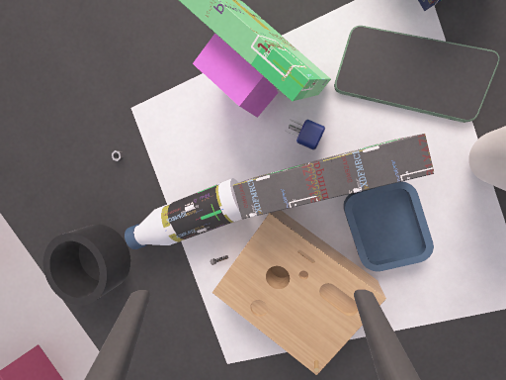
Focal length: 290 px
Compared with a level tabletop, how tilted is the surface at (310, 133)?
0°
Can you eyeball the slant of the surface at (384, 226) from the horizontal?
0°
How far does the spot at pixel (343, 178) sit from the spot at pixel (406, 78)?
15 centimetres
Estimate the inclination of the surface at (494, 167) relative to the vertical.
8°
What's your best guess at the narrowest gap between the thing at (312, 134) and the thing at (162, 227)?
8 centimetres
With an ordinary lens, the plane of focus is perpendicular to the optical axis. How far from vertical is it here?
76°
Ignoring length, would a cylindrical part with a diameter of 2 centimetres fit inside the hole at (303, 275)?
No
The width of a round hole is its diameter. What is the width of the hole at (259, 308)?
2 centimetres
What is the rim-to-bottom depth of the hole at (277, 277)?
3 centimetres
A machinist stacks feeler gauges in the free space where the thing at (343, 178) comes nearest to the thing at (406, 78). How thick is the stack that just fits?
3 centimetres
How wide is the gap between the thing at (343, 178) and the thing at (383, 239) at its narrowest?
1 centimetre
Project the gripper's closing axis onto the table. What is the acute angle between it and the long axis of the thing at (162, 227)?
22°
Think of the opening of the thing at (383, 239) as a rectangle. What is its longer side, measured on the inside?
8 centimetres
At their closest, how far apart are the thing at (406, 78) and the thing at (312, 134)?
4 centimetres
